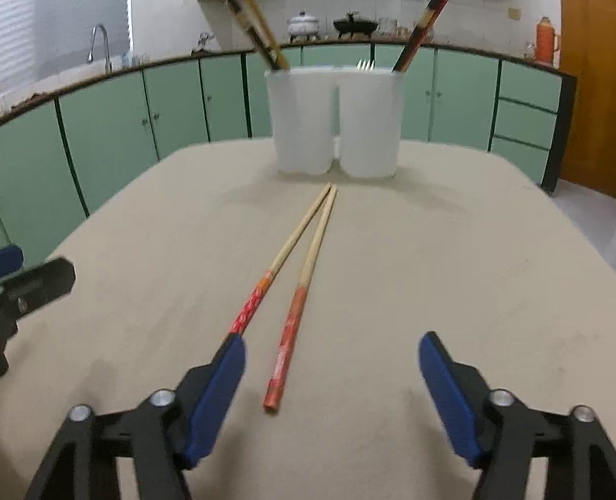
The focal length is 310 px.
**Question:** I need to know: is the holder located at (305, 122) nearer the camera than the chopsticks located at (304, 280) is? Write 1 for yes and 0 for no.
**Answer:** 0

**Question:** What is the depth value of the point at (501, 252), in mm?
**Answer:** Approximately 209 millimetres.

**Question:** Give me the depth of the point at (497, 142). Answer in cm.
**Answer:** Estimated at 142.9 centimetres.

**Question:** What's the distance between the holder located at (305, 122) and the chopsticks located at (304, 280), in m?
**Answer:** Best guess: 0.199 metres.

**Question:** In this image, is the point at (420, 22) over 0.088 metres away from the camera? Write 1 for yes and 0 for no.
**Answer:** 1

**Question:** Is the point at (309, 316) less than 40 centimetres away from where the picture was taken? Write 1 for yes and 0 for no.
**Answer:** 1

